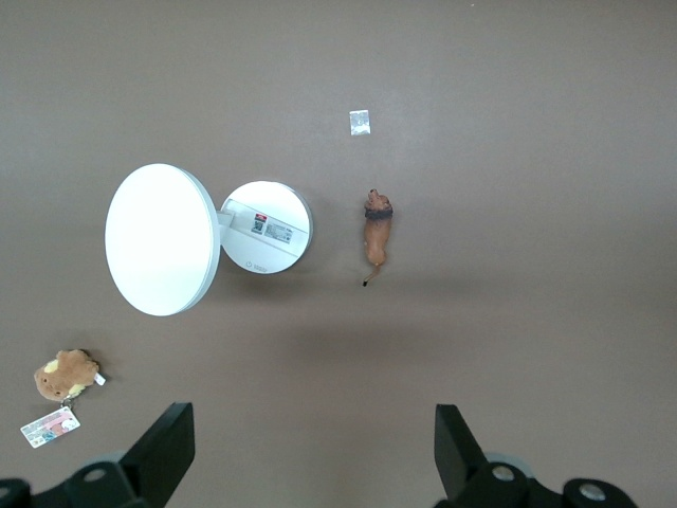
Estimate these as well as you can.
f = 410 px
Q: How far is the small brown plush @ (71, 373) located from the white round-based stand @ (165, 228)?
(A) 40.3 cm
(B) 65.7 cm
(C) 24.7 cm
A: A
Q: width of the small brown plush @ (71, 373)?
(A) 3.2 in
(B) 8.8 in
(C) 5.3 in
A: A
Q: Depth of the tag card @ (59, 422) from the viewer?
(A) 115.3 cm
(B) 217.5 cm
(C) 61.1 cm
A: C
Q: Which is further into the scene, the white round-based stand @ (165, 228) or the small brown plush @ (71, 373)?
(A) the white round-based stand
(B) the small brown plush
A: B
